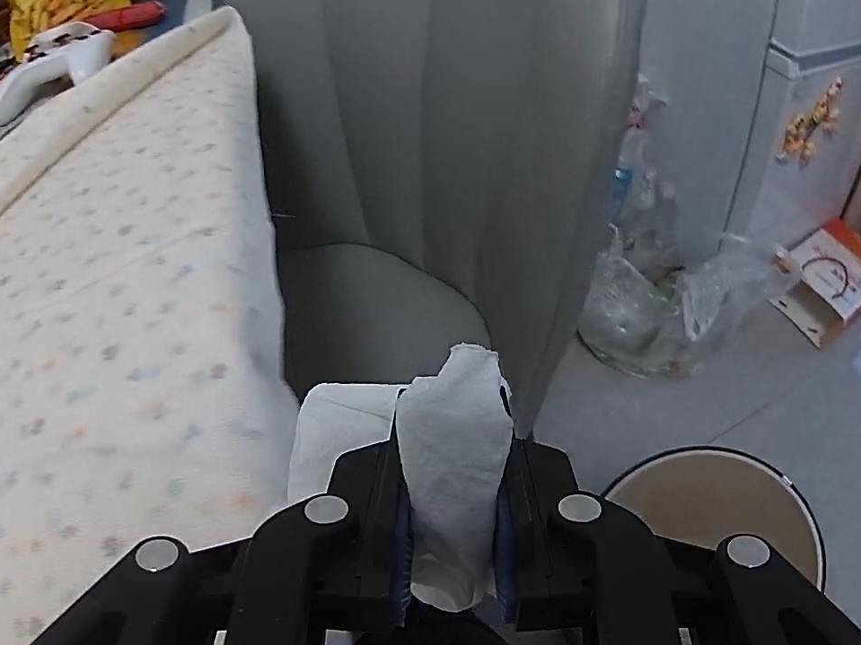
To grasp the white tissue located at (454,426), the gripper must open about 16 mm.
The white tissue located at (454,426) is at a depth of 87 mm.
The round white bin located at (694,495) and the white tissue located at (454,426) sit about 542 mm from each other.
